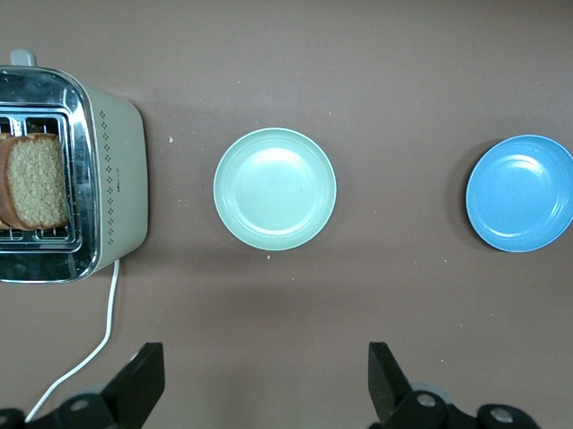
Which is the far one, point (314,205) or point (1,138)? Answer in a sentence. Point (314,205) sits farther back.
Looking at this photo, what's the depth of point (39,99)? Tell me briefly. Around 38 cm.
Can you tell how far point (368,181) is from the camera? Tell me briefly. Depth: 59 cm.
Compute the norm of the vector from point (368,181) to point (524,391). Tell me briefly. roughly 51 cm
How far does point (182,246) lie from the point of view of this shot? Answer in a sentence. I'd say 60 cm.
